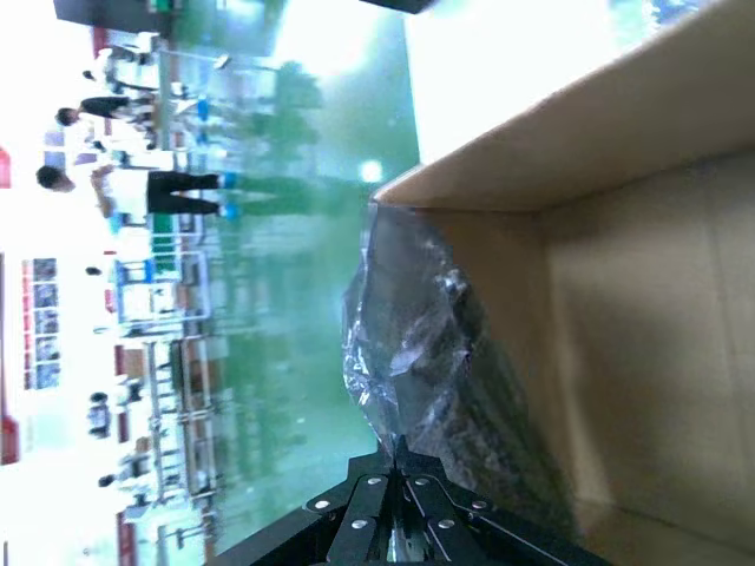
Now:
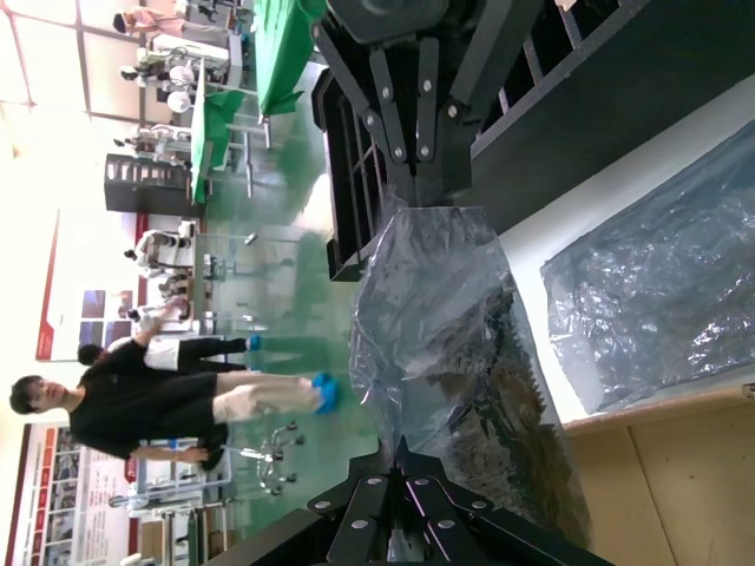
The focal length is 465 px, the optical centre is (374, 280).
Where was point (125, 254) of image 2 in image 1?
[84, 74]
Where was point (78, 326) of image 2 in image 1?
[40, 155]
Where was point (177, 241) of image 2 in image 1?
[137, 56]
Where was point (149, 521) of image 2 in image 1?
[132, 348]
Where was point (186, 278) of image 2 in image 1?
[151, 103]
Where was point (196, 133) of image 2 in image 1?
out of view
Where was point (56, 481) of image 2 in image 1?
[37, 308]
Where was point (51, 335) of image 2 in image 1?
[8, 161]
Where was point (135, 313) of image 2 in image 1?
[100, 143]
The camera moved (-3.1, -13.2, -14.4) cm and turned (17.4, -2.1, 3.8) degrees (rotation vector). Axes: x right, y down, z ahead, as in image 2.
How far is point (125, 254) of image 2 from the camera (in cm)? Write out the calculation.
Match in image 1: (84, 74)
Lens distortion: small
Corrected for the turn = (84, 74) rotated by (-17.4, 2.1, -3.8) degrees = (120, 246)
Parallax in y = 246 - 254 = -8 px, too small to triangulate
Depth by eye ≈ 698.5 cm
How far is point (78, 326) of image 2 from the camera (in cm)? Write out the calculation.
Match in image 1: (40, 155)
Lens distortion: small
Corrected for the turn = (40, 155) rotated by (-17.4, 2.1, -3.8) degrees = (71, 321)
Parallax in x = 71 - 78 = -7 px, too small to triangulate
Depth by eye ≈ 676.0 cm
